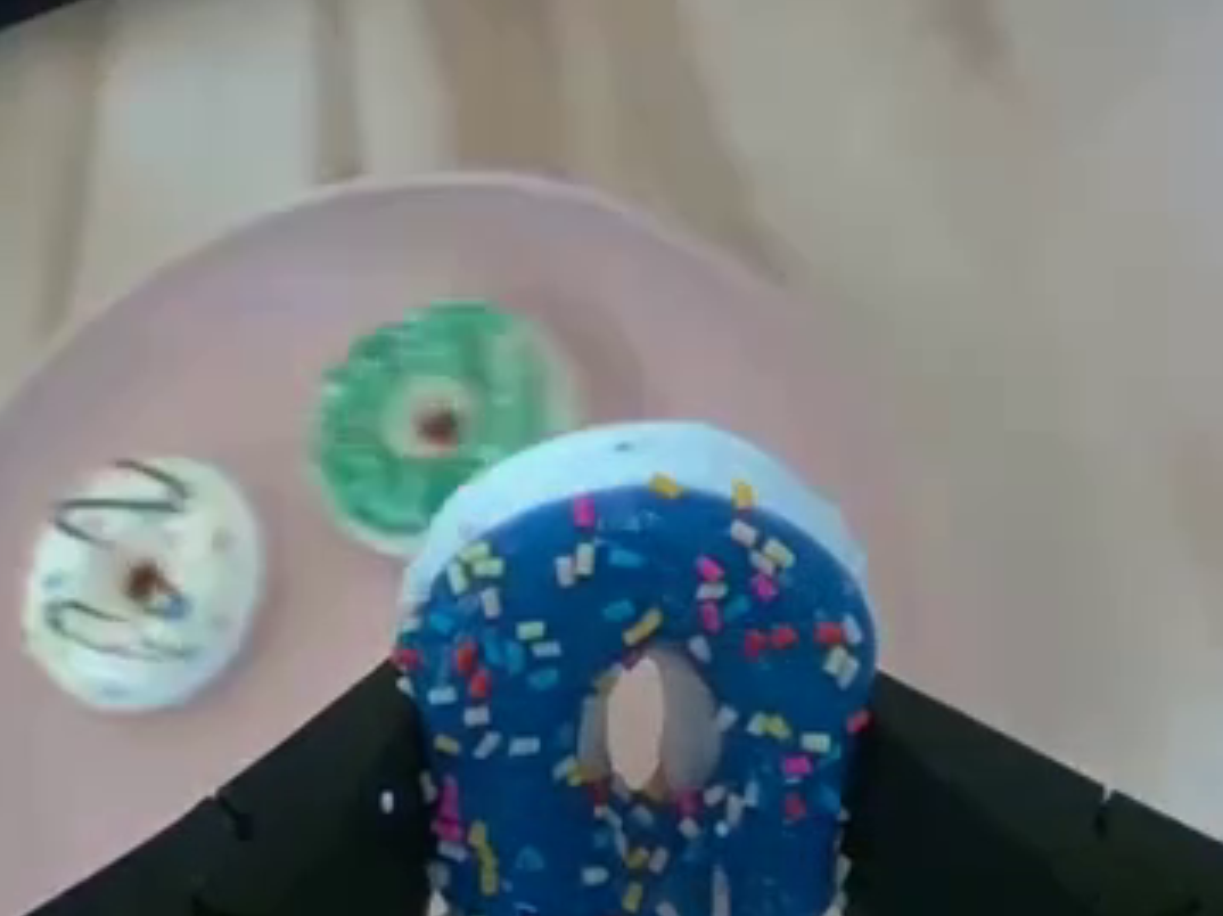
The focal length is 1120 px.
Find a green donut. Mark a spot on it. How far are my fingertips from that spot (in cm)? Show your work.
Where the fingertips would meet: pixel (624, 696), depth ~ 10.9 cm
Green donut: pixel (449, 391), depth ~ 19.6 cm
Ahead = object depth - fingertip depth = 19.6 - 10.9 = 8.7 cm
Right of the fingertips ~ -2.2 cm
Down from the fingertips ~ -3.9 cm
Distance = sqrt(ahead**2 + right**2 + down**2) = sqrt(8.7**2 + (-2.2)**2 + (-3.9)**2) = 9.8 cm
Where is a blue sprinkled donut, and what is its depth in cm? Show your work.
Location: (637, 545)
Edge pixels: (428, 755), (872, 679)
Apparent size = sqrt((872 - 428)**2 + (755 - 679)**2) = 450 px
True size ~ 3.6 cm
Depth = focal length * true size / apparent size = 1120 * 3.6 / 450 = 9.0 cm
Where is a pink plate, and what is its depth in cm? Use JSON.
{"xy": [1, 787], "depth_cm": 20.1}
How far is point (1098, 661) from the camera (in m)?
0.17
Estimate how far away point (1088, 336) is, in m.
0.19
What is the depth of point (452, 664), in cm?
8.9
